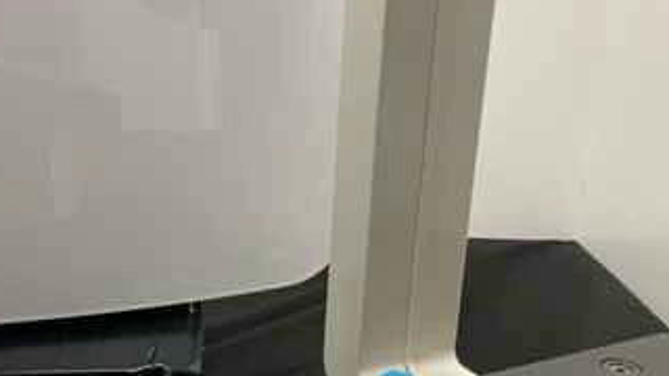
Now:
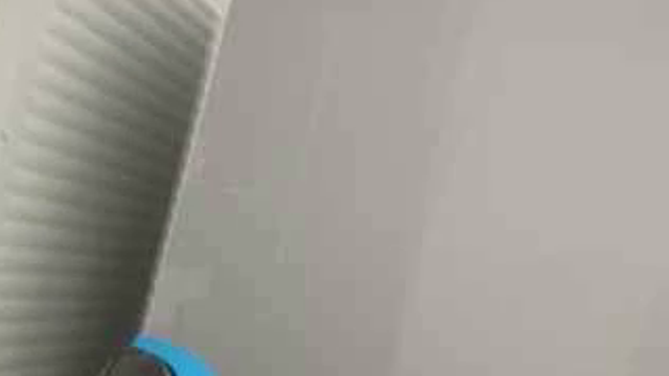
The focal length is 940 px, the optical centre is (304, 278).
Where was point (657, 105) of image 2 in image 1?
out of view
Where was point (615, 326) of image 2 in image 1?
out of view
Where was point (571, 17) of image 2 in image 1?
out of view
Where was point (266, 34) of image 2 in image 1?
out of view
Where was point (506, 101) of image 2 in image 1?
out of view
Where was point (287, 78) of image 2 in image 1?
out of view
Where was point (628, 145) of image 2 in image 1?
out of view
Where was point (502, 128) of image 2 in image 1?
out of view
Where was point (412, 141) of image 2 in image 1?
out of view
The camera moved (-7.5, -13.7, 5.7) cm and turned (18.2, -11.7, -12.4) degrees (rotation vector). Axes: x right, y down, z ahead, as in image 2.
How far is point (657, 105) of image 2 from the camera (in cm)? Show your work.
Match in image 1: out of view, so can't triangulate
Estimated depth ≈ 29.4 cm
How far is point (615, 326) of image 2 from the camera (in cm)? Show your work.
Match in image 1: out of view, so can't triangulate
Estimated depth ≈ 29.2 cm
